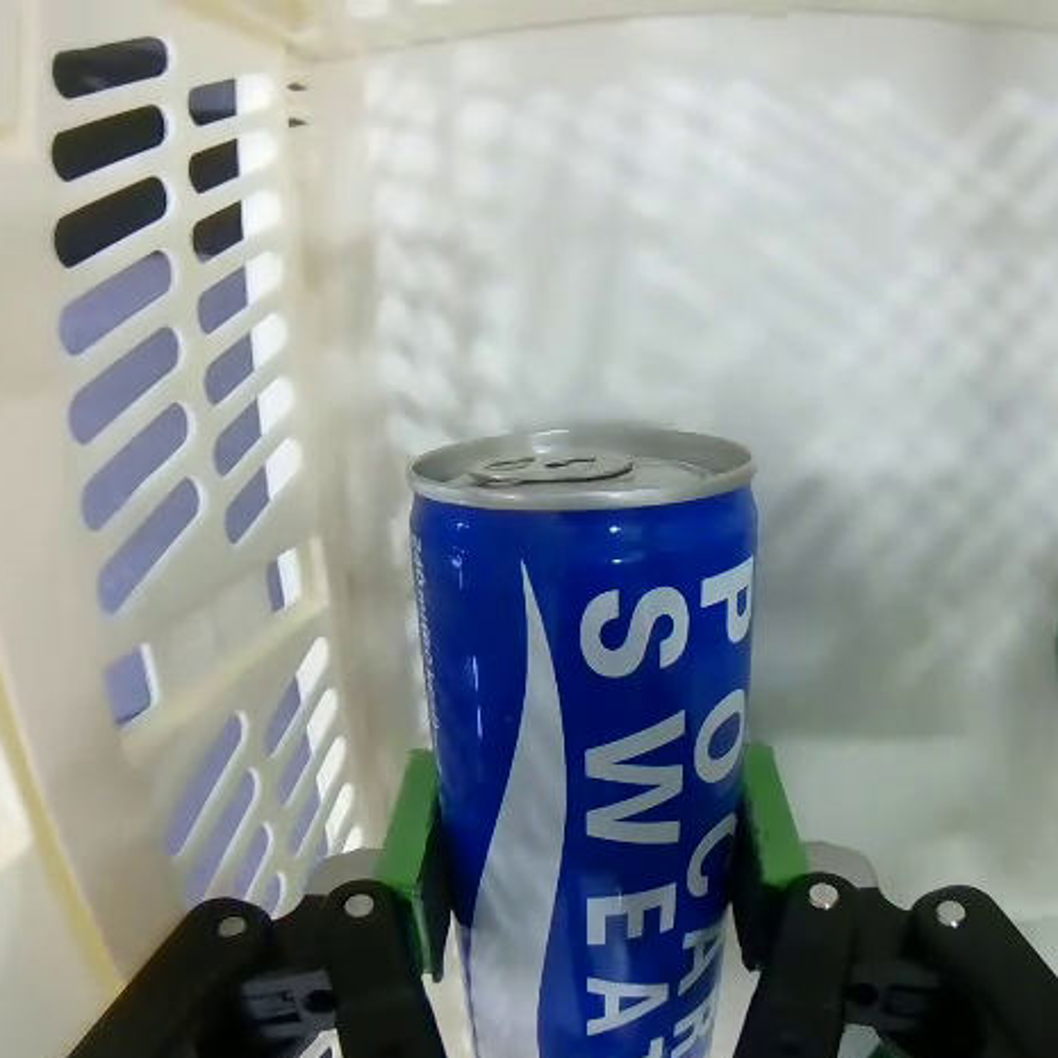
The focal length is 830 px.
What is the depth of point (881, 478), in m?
0.140
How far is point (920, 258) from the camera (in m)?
0.126
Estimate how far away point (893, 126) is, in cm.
11.9
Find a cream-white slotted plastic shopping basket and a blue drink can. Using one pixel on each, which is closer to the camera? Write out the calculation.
Cream-white slotted plastic shopping basket: at (763, 290), depth ≈ 13.4 cm
Blue drink can: at (585, 556), depth ≈ 9.9 cm
Compare the depths: 9.9 < 13.4
Closer to the camera: blue drink can
